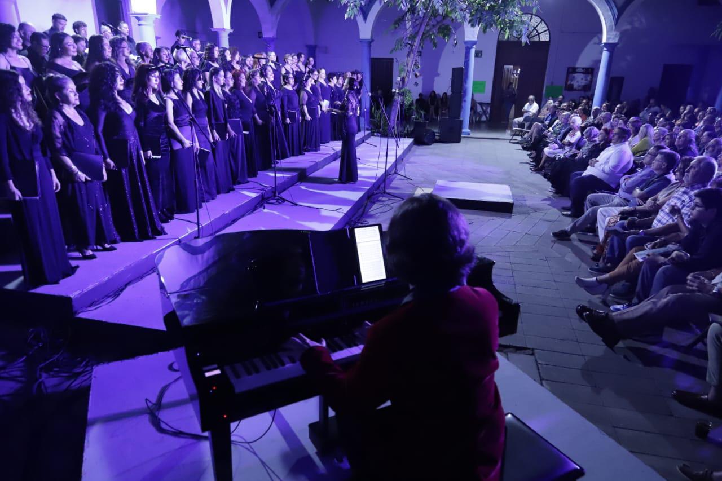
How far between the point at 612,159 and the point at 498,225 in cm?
170

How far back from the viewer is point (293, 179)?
7242mm

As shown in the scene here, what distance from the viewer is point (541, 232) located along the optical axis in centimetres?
611

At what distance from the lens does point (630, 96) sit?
1645 cm

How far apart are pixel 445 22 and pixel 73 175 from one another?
15.4m

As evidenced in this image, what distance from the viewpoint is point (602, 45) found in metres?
13.6

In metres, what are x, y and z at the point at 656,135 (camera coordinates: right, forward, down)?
(4.25, 6.72, -1.51)

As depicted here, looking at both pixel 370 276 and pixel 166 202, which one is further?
pixel 166 202

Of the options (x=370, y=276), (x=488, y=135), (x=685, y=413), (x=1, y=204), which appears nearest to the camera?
(x=370, y=276)

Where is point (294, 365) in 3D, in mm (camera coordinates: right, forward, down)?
(-258, 1818, 486)

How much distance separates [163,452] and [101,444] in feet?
1.06

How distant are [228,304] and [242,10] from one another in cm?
1824

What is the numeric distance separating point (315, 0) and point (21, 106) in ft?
53.5

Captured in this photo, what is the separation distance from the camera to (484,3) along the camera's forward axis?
274 inches

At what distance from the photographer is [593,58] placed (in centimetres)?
1653

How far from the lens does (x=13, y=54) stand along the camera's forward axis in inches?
181

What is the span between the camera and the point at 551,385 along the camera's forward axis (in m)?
3.03

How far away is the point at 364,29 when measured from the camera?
45.1 ft

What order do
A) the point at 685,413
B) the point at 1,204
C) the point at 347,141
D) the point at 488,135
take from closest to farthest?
the point at 685,413
the point at 1,204
the point at 347,141
the point at 488,135

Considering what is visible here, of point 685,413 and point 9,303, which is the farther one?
point 9,303

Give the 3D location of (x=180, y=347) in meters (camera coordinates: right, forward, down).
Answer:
(-0.74, 1.91, 0.44)

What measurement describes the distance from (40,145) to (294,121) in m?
5.45

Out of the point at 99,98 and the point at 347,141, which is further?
the point at 347,141
